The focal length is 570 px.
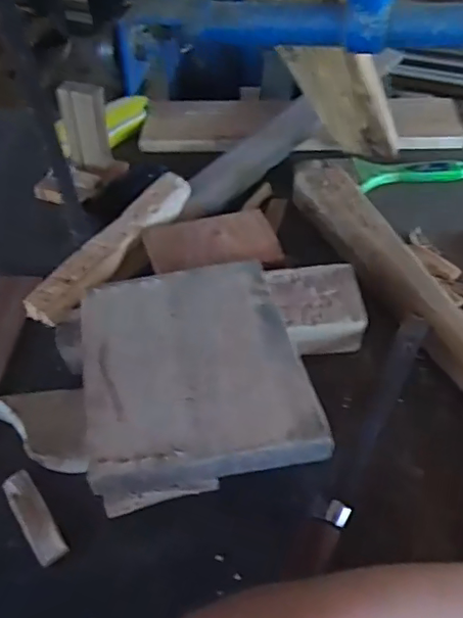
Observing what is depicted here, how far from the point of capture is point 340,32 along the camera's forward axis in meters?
0.366

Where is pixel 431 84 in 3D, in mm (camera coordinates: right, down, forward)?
(638, -716, 1839)

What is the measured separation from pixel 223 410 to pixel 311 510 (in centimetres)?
8.5

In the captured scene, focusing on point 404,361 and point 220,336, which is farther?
point 404,361

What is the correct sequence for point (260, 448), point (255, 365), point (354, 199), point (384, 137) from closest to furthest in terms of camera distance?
point (260, 448) → point (255, 365) → point (354, 199) → point (384, 137)

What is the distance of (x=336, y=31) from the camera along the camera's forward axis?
0.366m

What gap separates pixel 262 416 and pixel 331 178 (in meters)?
0.294

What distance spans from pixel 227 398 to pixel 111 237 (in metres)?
0.216

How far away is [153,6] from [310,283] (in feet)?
0.773

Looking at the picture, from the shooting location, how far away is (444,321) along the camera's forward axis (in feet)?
1.468

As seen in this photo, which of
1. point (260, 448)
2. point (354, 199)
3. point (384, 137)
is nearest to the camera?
point (260, 448)

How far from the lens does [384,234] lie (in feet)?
1.671

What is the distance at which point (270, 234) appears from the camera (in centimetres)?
53.1

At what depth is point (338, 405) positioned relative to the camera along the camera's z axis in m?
0.436

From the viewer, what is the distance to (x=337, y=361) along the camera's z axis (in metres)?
0.471

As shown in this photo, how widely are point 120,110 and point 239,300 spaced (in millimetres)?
360

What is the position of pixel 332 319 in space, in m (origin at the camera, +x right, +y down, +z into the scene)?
(0.078, 0.008, 0.448)

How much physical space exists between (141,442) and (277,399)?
0.286 feet

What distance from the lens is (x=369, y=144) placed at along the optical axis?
0.622 m

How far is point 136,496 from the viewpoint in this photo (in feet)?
1.136

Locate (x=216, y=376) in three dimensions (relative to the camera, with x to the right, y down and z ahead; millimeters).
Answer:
(-10, 44, 372)

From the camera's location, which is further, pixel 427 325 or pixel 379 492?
pixel 427 325

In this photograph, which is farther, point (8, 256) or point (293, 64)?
point (8, 256)
